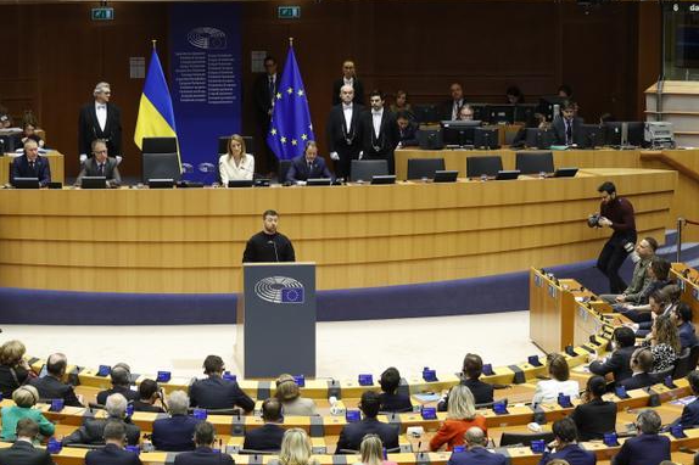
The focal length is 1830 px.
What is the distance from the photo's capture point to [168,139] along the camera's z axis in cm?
2292

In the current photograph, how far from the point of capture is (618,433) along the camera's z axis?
14.6 meters

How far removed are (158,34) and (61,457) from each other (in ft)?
51.1

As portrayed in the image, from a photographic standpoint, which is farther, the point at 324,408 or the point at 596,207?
the point at 596,207

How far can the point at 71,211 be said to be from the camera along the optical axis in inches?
843

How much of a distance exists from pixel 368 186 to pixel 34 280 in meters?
4.13

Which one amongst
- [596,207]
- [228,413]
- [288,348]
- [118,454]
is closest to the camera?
[118,454]

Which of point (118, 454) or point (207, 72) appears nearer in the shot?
point (118, 454)

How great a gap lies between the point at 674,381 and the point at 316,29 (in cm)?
1316

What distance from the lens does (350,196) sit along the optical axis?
858 inches

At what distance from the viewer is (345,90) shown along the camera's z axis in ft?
77.4

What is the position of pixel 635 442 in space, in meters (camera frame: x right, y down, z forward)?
(2.04, 1.50, 13.19)

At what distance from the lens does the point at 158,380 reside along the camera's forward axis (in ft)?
54.2

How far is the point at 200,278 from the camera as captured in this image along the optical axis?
21708 millimetres

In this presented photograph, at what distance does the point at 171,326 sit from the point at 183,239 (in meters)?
1.06

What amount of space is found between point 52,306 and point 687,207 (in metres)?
9.05

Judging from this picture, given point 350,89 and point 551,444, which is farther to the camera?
point 350,89

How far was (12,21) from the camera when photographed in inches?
1100

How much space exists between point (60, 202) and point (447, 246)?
4.72m

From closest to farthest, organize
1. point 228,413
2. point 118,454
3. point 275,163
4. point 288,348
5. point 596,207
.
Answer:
point 118,454, point 228,413, point 288,348, point 596,207, point 275,163

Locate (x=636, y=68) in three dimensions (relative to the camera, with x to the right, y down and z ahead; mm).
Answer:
(4438, -2538, 28769)

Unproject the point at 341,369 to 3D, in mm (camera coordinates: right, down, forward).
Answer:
(-85, 1469, 19629)

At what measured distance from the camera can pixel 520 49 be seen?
29222 mm
